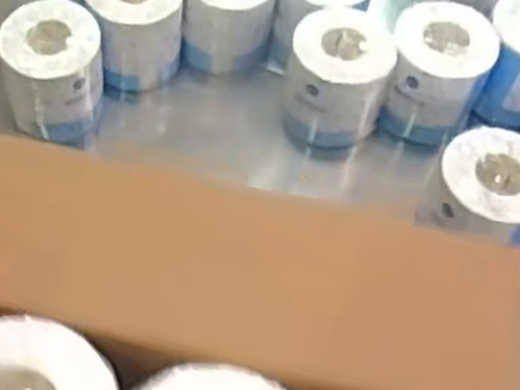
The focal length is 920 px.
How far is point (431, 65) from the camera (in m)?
0.884
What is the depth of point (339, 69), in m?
0.882
